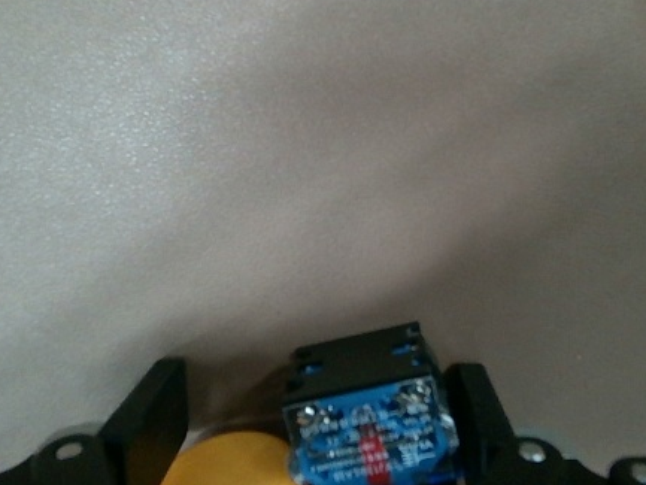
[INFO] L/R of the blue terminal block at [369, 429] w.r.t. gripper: Right.
